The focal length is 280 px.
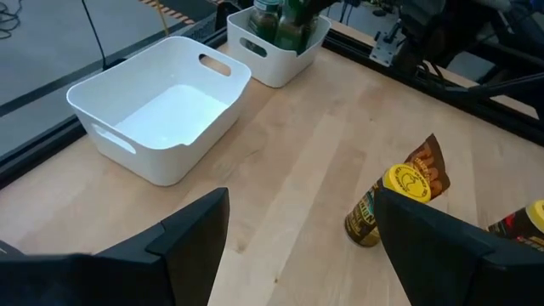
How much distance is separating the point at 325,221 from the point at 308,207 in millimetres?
27

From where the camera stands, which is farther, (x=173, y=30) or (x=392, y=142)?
(x=173, y=30)

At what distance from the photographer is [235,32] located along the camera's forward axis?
0.47 m

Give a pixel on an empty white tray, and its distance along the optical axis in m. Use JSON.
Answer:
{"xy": [161, 110], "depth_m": 0.408}

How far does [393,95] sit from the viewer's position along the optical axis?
591mm

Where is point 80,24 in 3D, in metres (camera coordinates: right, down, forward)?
(-1.362, -0.926, 1.914)

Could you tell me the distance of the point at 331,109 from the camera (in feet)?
1.68

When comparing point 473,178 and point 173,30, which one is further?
point 173,30

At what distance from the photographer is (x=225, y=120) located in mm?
385

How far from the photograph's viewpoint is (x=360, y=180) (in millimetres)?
412

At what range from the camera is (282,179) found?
380 mm

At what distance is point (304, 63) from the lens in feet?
1.79

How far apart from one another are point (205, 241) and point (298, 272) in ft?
0.82

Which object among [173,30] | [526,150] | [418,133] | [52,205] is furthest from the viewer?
[173,30]

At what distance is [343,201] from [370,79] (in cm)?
35.0

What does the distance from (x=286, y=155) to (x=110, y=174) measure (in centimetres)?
23.2

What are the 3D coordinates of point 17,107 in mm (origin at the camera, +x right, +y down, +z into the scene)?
(-1273, -240, 1352)

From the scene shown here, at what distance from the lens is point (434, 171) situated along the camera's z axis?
0.975 ft
